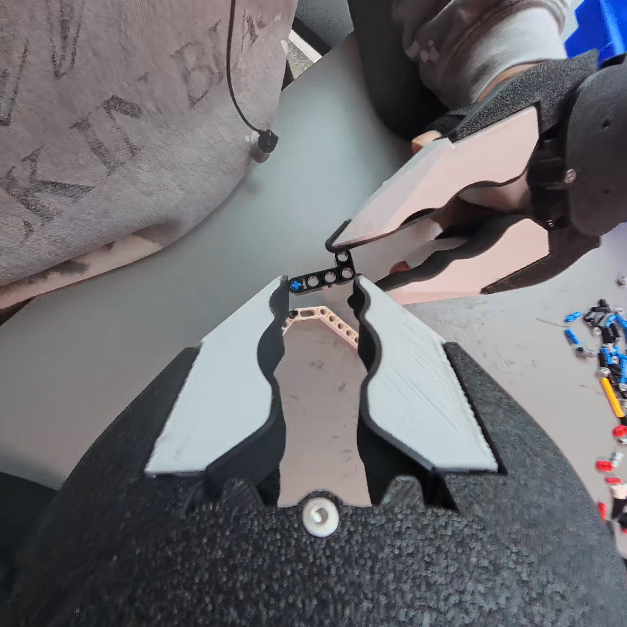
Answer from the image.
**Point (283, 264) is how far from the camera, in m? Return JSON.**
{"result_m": 0.228}

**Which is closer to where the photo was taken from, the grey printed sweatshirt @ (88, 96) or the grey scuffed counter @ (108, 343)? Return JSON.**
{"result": "grey printed sweatshirt"}

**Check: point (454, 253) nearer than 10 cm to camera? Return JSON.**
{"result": false}

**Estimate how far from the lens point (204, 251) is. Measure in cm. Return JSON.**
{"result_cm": 21.4}

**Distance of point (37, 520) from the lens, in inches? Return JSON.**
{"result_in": 6.2}

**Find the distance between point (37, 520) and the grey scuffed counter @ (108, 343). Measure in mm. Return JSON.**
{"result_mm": 89}

